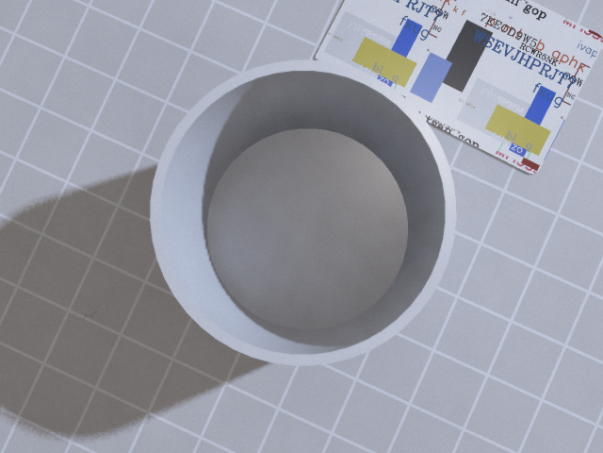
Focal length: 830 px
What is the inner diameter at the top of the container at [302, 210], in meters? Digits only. 0.07
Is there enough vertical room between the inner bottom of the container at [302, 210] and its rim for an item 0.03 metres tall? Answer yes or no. yes
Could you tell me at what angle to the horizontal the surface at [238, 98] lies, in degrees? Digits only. 88
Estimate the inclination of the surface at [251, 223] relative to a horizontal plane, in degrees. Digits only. 0
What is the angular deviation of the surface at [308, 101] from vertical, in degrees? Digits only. 3
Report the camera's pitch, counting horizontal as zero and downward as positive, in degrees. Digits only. 86
